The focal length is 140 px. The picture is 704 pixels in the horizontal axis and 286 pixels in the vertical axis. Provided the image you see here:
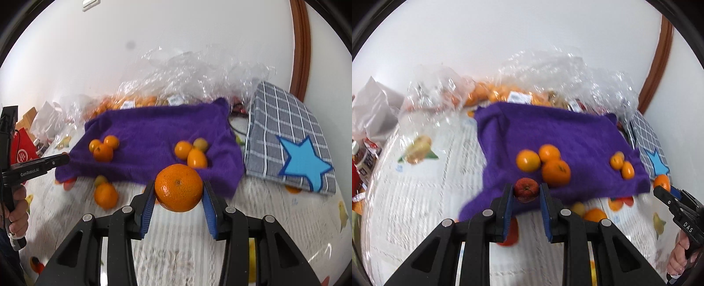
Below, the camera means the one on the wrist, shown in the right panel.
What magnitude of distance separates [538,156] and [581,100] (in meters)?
0.26

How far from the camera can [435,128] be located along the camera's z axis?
230 mm

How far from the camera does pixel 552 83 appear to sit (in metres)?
0.35

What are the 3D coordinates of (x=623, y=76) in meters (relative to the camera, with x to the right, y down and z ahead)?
(0.257, -0.202, 0.246)

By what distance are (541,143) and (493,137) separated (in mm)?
98

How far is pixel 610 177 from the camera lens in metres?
0.23

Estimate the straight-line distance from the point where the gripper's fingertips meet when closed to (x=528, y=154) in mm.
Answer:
73

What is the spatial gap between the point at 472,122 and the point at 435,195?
6.57 inches

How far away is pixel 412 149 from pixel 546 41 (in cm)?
44.2

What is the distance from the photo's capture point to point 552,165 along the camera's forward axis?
7.27 inches

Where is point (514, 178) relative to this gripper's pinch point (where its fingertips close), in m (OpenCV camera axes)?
(-0.015, -0.001, 0.045)

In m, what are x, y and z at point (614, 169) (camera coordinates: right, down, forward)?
(0.190, 0.035, 0.244)

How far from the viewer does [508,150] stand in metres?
0.23

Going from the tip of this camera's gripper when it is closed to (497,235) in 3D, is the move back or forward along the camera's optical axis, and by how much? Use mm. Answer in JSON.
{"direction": "back", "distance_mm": 67}

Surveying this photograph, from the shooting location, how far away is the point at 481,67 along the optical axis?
0.33m

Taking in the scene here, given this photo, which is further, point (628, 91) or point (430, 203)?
point (628, 91)

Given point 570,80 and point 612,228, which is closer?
point 612,228

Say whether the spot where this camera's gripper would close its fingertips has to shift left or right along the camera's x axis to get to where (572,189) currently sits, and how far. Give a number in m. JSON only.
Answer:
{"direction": "right", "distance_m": 0.061}

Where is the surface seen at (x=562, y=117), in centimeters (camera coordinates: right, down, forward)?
(9.1, -8.5, 31.6)

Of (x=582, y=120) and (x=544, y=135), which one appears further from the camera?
(x=582, y=120)

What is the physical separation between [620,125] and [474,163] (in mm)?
461

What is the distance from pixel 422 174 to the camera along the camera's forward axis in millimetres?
165

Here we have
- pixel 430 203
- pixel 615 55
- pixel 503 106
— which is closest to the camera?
pixel 430 203

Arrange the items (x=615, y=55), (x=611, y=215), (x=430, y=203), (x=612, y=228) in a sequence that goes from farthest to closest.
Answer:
(x=615, y=55)
(x=611, y=215)
(x=430, y=203)
(x=612, y=228)

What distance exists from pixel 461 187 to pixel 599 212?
0.637ft

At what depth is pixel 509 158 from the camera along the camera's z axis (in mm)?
213

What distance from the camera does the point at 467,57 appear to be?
0.30 m
